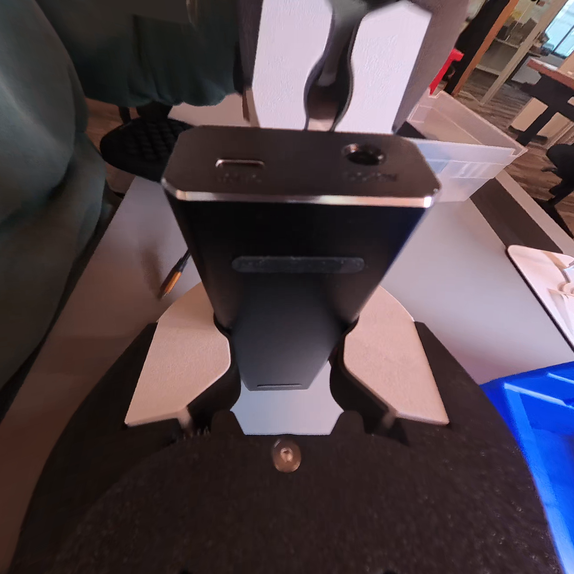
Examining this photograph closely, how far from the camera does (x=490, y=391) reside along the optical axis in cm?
18.6

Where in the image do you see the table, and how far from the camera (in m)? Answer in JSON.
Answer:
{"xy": [450, 310], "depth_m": 0.285}

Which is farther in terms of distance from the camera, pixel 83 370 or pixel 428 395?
pixel 83 370

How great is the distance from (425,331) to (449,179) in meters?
0.40

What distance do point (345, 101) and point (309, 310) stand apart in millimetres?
93

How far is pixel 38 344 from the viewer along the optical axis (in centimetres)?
17.4

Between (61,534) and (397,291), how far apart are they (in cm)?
29.9

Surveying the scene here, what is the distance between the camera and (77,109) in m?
0.24

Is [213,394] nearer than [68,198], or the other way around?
[213,394]

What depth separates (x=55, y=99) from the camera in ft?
0.65

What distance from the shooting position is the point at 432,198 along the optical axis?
0.152 feet

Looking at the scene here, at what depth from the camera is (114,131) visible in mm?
309

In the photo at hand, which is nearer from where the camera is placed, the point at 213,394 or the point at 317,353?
the point at 213,394

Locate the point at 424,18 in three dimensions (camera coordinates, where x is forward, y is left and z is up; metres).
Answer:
(0.093, -0.053, 0.104)

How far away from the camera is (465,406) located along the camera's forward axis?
0.06m

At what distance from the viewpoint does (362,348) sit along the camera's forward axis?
0.260 feet

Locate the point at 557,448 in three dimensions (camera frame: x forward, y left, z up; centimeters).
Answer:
(21.5, -24.2, -14.5)
